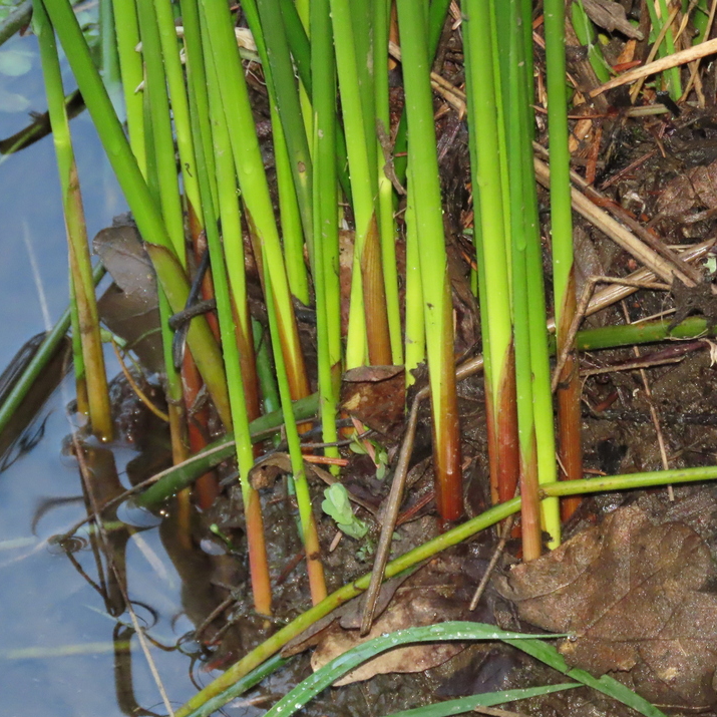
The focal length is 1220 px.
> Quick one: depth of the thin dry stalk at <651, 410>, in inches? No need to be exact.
Looks like 17 inches.
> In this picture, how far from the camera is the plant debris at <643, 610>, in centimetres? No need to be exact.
Estimated at 40 centimetres.
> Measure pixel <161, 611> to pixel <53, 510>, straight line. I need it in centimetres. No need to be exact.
Around 7 centimetres.
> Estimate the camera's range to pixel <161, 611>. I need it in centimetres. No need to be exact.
I'd say 49 centimetres.
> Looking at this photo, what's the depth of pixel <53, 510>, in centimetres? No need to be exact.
53 centimetres.
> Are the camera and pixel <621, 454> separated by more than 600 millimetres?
No
